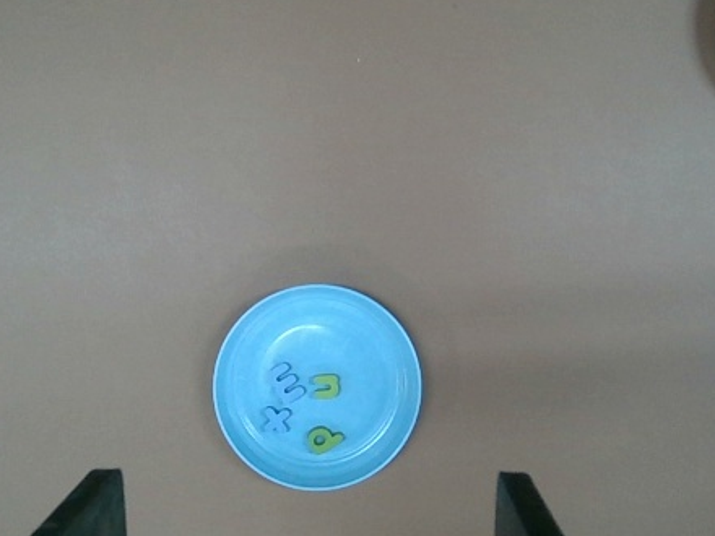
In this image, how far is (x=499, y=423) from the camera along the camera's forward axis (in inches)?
25.10

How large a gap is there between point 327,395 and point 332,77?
316 millimetres

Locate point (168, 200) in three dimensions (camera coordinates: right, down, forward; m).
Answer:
(-0.187, -0.067, 0.620)

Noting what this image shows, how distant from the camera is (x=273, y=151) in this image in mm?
624

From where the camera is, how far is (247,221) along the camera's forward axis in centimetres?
62.4

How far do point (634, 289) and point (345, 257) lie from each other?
0.973 ft

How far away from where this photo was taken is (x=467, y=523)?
638mm

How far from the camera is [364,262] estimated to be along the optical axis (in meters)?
0.629

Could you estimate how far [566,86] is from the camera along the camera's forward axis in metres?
0.638

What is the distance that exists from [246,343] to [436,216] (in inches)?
8.89

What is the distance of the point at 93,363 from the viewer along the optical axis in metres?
0.618

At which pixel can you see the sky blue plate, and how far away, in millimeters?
(369, 345), 625 millimeters

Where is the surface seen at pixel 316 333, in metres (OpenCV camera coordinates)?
(-0.041, 0.065, 0.622)

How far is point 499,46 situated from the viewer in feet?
2.081

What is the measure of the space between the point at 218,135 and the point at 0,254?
245mm
